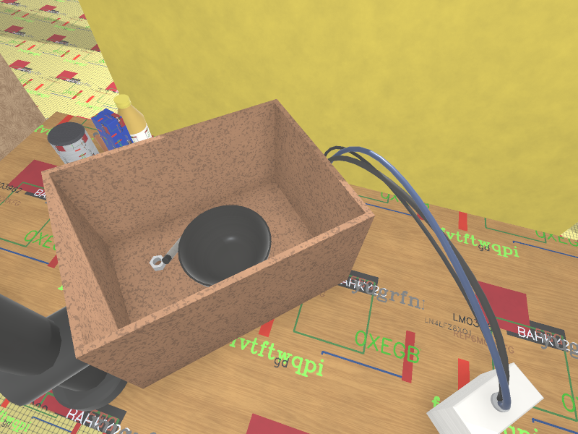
What's the depth of the spot at pixel (303, 284) in this frame, in inches? A rough figure will do. -> 21
Estimate how far from the lens the can seen at (71, 142) is. I need it in inches. A rough figure will do. -> 27
What's the depth to the nut seen at (154, 260), in inches? A rough figure will do. -> 26
What is the distance between the camera and the spot at pixel (63, 340), in inches? A rough figure will do. -> 16
